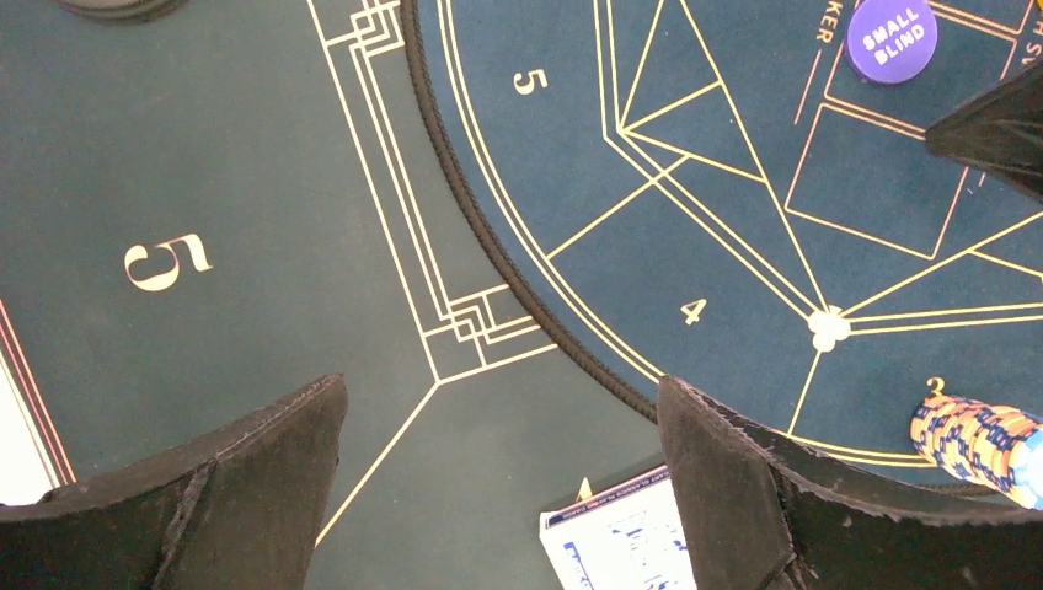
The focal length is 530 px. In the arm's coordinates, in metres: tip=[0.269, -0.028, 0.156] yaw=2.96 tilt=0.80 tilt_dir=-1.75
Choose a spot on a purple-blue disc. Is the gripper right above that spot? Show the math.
Purple-blue disc: at (892, 30)
Spot straight below the gripper: (513, 332)
Error right in the picture ≈ 0.199 m
Error up in the picture ≈ 0.163 m
Picture right, in the arm's axes = (cos(yaw), sin(yaw)) = (cos(2.96), sin(2.96)) = (-0.984, 0.181)
Picture up, in the arm's axes = (-sin(yaw), cos(yaw)) = (-0.181, -0.984)
Move = error right × picture right + error up × picture up = 0.199 × (-0.984, 0.181) + 0.163 × (-0.181, -0.984) = (-0.225, -0.124) m
New position = tip + move = (0.269, -0.028) + (-0.225, -0.124) = (0.044, -0.152) m
Length of the move = √((-0.225)² + (-0.124)²) = 0.257 m
Lined up (within 0.02 m)? 0.257 ≥ 0.02, so no
